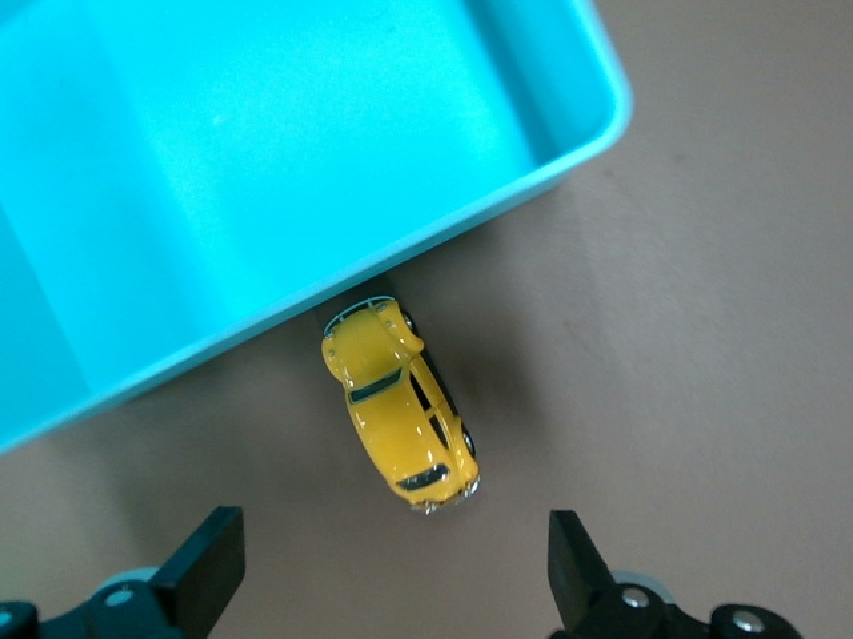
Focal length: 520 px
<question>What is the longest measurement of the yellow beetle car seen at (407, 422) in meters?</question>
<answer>0.110 meters</answer>
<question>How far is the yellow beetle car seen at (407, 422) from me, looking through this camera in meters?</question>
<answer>0.237 meters</answer>
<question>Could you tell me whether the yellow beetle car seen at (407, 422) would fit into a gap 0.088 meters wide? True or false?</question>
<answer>true</answer>
